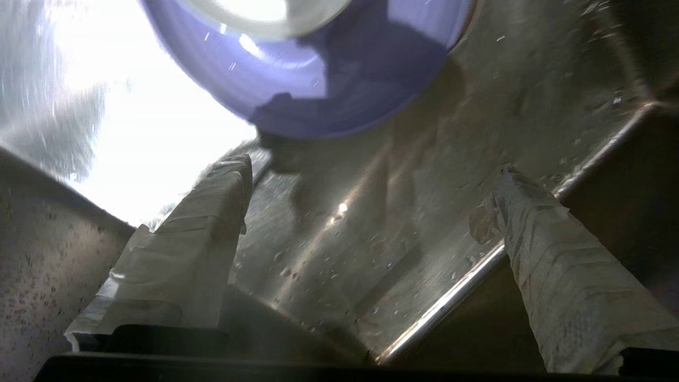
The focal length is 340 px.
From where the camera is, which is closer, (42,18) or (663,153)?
(42,18)

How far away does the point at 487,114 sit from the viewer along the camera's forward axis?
0.917ft

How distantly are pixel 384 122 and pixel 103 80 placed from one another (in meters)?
0.194

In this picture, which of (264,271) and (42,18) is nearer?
(42,18)

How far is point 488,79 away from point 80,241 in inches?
12.44

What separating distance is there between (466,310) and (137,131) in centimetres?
31.5

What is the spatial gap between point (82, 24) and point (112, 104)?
4.8 centimetres

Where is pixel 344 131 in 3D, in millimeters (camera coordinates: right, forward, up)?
(2, 241, 43)

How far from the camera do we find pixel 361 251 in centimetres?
30.4

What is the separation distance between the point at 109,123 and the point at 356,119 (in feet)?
0.549

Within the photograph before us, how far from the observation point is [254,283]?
29.2 cm

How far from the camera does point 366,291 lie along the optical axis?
1.046 feet

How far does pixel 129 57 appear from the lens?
0.216 metres

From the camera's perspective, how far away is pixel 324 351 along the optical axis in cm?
31.9

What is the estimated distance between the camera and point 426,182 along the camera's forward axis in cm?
29.2

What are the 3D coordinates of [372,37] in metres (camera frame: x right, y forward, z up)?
(0.021, 0.239, 0.109)

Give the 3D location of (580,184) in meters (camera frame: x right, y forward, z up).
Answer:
(0.218, 0.310, 0.007)

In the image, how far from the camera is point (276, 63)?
0.233m

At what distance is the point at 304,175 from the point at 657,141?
301 millimetres

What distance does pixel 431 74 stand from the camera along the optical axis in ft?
0.802
